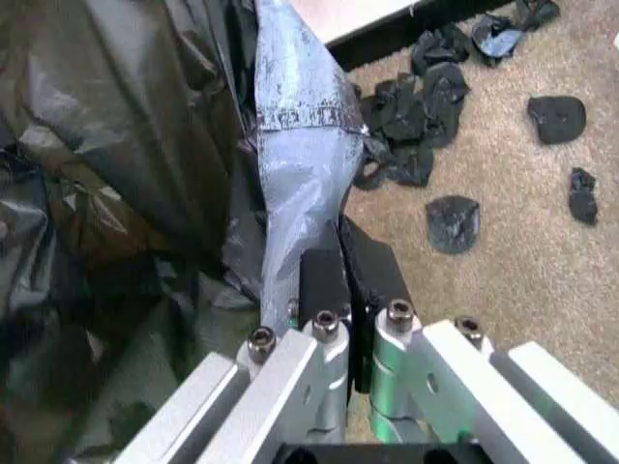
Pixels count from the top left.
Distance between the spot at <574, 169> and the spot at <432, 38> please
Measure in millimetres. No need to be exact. 250 mm
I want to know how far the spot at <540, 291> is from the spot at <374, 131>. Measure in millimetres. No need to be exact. 266 mm
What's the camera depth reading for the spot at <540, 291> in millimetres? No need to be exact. 338 mm
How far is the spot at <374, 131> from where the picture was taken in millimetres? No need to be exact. 482 mm
